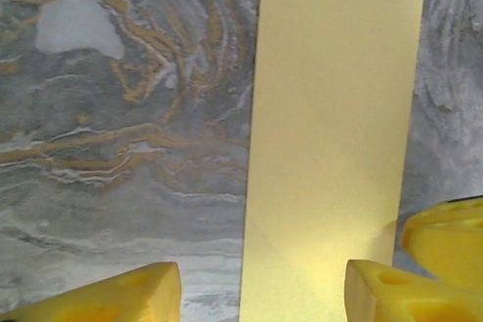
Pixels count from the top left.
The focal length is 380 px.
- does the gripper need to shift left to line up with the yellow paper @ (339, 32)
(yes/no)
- no
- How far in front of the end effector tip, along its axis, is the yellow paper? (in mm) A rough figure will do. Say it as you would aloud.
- ninety-nine millimetres
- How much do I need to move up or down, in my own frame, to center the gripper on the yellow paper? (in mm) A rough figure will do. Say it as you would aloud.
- forty-two millimetres up
